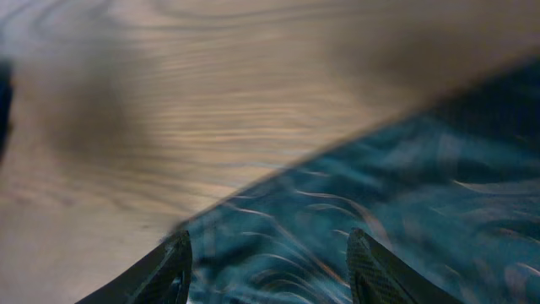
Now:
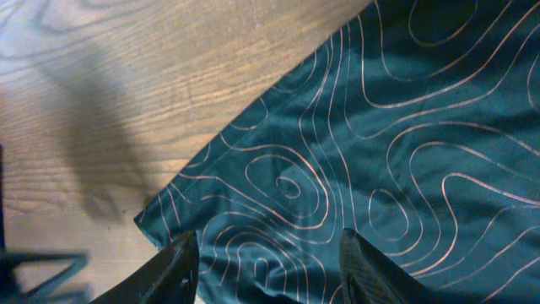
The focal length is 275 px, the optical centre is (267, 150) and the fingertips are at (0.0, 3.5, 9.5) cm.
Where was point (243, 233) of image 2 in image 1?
[280, 280]
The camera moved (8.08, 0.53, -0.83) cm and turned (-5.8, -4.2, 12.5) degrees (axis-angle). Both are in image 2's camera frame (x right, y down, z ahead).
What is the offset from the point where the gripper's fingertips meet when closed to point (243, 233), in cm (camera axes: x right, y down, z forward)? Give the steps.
Match in image 1: (280, 280)
Lens distortion: small
Without the rotation = (280, 280) rotated by (5.8, 4.2, -12.5) degrees = (323, 241)
Parallax in x = 323 - 243 = 80 px
Pixels from centre = 323 - 267 = 56 px
Depth = (focal length × move right - pixels from centre × move ahead) / parallax = (275 × 8.08 - 56 × (-0.83)) / 80 = (2222 - (-46.48)) / 80 = 2268.48 / 80 = 28.4 cm
Right of the camera = (x - centre x) × depth / focal length = (243 - 267) × 28.4 / 275 = -2.5 cm
Down from the camera = (y - centre y) × depth / focal length = (233 - 150) × 28.4 / 275 = 8.6 cm
Offset = (right, down, depth) - fingertips = (-2.5, 8.6, 28.4) - (0.0, 3.5, 9.5) = (-2.5, 5.1, 18.9) cm
Would closing now pinch that exact spot? no
